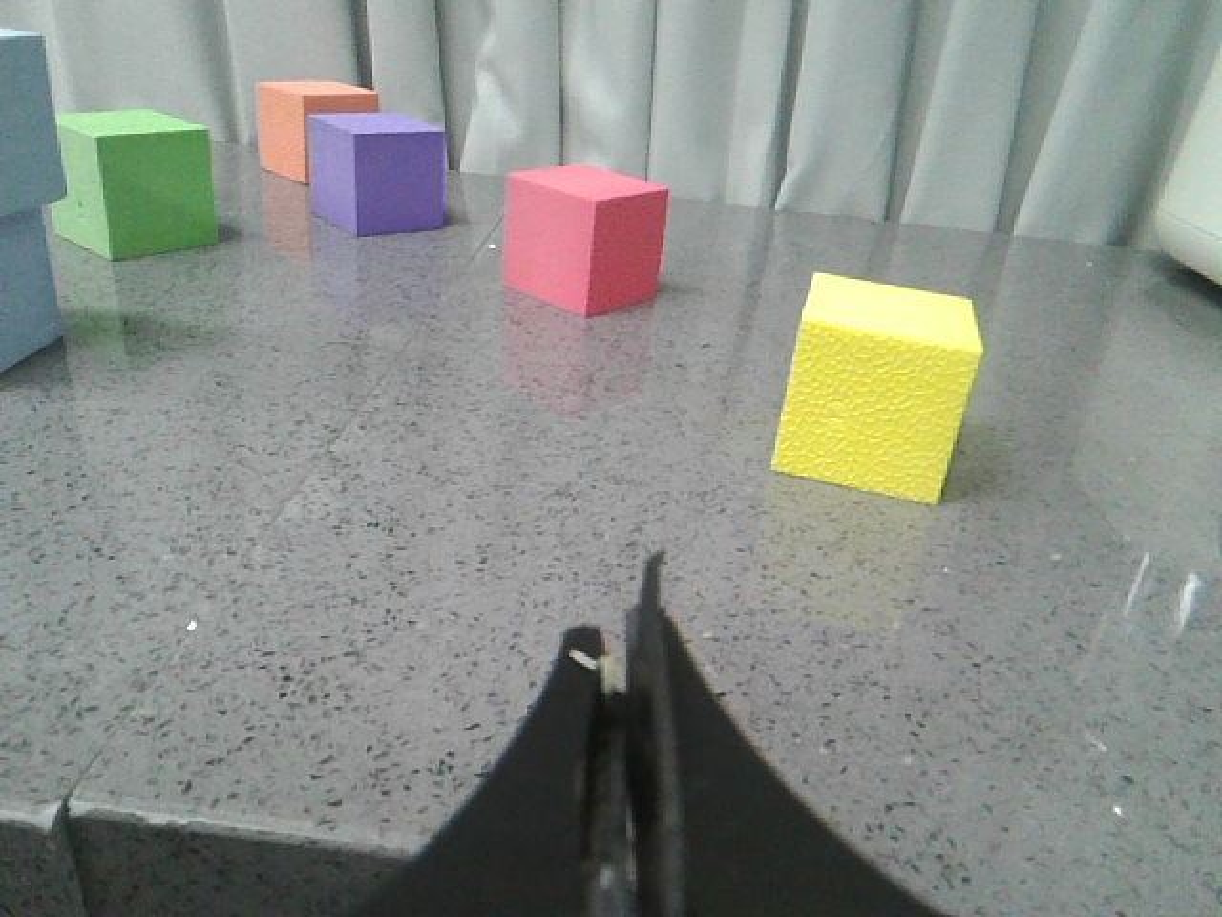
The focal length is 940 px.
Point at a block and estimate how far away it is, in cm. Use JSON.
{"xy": [884, 354], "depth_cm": 31.8}
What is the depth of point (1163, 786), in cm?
22.4
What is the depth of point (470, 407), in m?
0.371
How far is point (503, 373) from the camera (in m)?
0.403
